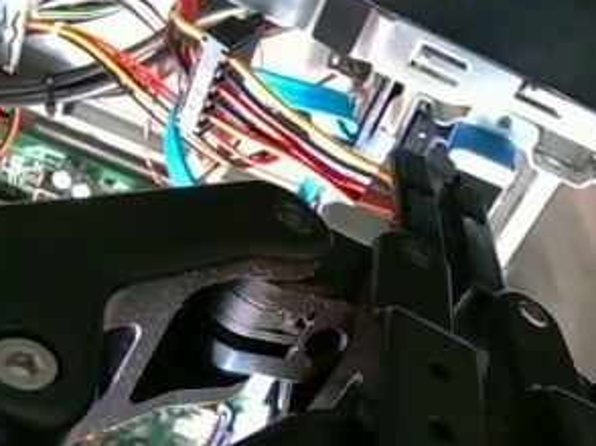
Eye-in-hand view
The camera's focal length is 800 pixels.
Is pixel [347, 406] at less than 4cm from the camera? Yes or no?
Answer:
no
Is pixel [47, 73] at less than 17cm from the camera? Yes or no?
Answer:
no
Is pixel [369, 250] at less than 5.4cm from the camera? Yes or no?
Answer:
no
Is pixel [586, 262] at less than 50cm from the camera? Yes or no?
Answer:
yes
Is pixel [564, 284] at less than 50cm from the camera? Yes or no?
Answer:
yes
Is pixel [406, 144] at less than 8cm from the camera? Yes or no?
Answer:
no
